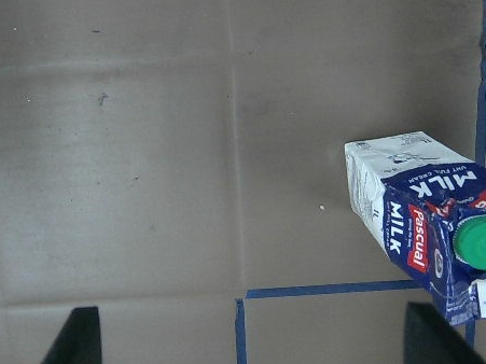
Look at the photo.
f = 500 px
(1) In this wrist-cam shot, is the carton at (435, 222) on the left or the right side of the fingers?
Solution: Right, as far as I can tell.
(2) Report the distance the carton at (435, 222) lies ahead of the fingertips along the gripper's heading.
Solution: About 14.4 centimetres.
